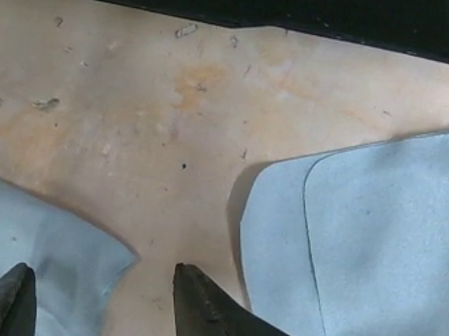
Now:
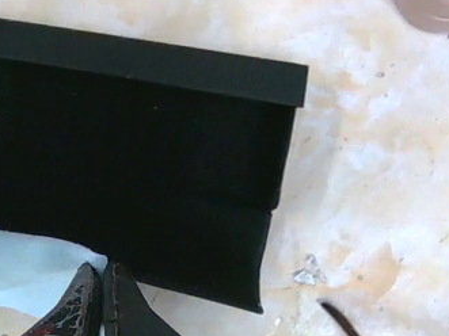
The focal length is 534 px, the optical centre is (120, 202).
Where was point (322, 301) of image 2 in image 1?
out of view
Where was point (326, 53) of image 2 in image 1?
out of view
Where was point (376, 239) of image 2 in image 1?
out of view
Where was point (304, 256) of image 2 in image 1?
out of view
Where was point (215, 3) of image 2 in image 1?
out of view
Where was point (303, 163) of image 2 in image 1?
out of view
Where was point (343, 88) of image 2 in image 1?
out of view
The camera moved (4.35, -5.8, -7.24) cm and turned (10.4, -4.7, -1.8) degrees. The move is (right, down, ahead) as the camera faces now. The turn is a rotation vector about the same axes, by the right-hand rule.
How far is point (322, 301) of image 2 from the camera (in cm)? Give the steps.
Match in image 1: out of view, so can't triangulate
Depth ≈ 20.4 cm
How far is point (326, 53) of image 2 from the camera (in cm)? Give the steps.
Match in image 1: out of view, so can't triangulate
Depth ≈ 20.8 cm
